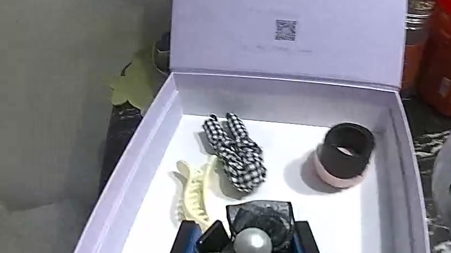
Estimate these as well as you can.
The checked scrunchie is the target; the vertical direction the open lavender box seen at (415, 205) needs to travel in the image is up.
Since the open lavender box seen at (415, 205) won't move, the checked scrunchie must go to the right in the image to meet it.
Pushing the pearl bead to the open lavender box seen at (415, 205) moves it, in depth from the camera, farther
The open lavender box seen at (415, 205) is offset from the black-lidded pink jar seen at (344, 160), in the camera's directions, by 4.4 cm right, 3.0 cm down and 4.0 cm back.
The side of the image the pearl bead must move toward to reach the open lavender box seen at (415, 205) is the right.
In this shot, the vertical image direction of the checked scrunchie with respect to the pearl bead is up.
